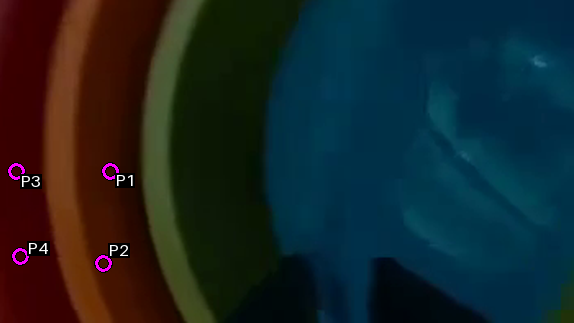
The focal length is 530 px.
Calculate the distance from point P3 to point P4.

about 0.8 inches

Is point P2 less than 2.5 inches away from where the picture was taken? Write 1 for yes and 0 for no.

0

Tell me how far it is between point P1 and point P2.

about 1.0 inches

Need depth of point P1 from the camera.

about 5.6 inches

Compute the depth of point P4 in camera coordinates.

about 5.0 inches

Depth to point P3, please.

about 5.1 inches

